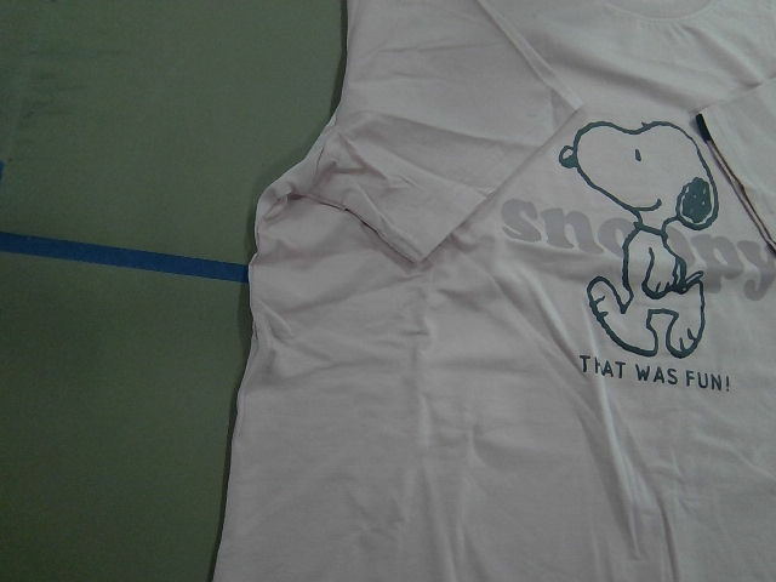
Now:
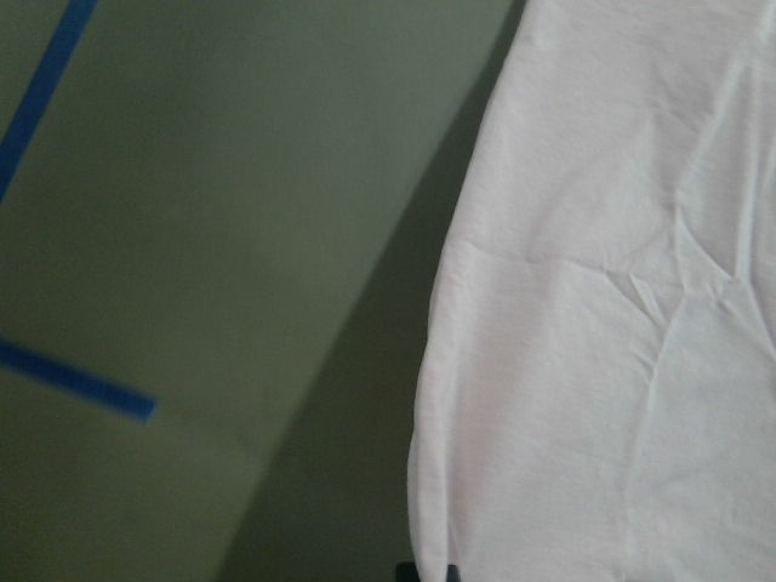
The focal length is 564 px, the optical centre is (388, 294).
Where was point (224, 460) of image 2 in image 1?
out of view
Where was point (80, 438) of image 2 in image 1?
out of view
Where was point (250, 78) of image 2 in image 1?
out of view
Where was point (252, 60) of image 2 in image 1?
out of view
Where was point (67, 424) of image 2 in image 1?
out of view
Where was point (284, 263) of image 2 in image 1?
out of view
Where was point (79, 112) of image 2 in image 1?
out of view
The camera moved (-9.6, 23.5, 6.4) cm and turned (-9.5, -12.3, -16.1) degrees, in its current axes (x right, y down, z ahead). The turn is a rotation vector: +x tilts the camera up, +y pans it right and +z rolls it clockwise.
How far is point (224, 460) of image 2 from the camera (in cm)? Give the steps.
Match in image 1: out of view, so can't triangulate
Depth ≈ 23.3 cm
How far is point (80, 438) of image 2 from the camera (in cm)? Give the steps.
Match in image 1: out of view, so can't triangulate
Depth ≈ 23.0 cm
